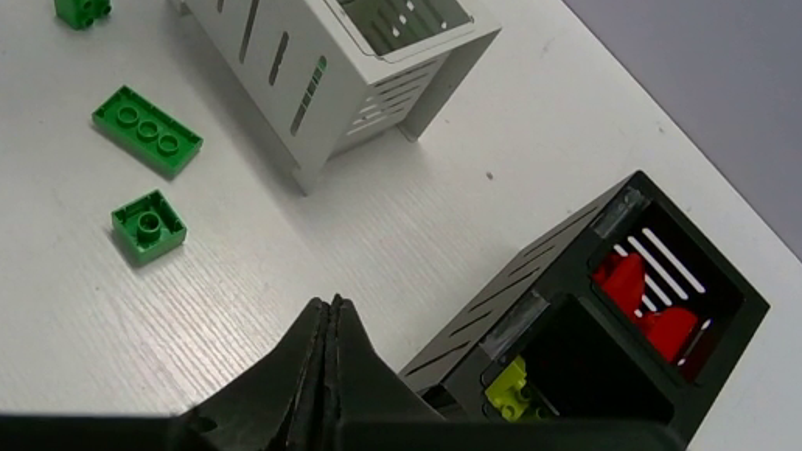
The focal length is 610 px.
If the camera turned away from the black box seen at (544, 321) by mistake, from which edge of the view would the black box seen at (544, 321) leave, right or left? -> right
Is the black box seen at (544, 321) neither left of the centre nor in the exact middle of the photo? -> yes
